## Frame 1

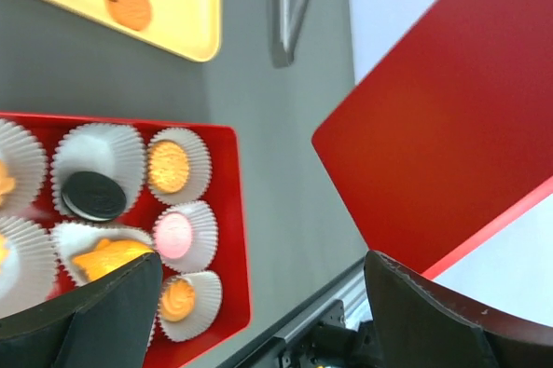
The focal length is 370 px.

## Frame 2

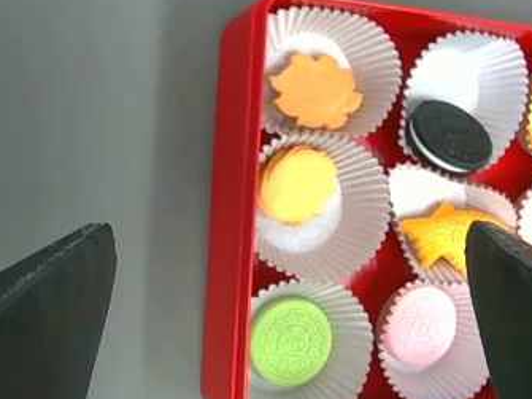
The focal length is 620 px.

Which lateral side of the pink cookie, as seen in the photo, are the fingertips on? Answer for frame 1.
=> right
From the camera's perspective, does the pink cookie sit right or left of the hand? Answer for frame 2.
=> right
